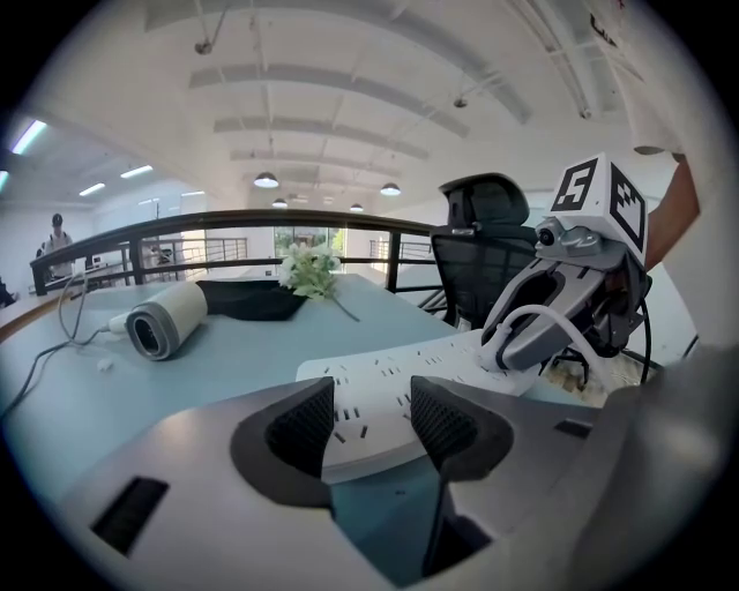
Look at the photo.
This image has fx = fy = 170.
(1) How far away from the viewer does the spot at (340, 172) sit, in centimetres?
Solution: roughly 491.0 cm
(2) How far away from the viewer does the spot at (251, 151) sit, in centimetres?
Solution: roughly 331.4 cm
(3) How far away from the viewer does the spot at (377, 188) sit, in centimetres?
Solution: roughly 572.7 cm
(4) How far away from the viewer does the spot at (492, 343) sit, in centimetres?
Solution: roughly 12.2 cm
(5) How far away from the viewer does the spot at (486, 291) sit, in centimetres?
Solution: roughly 60.7 cm
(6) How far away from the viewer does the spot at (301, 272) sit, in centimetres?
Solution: roughly 37.9 cm
